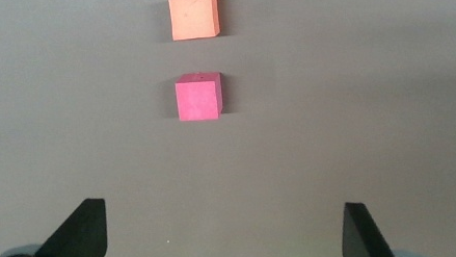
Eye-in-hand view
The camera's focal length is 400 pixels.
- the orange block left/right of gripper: left
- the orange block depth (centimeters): 57
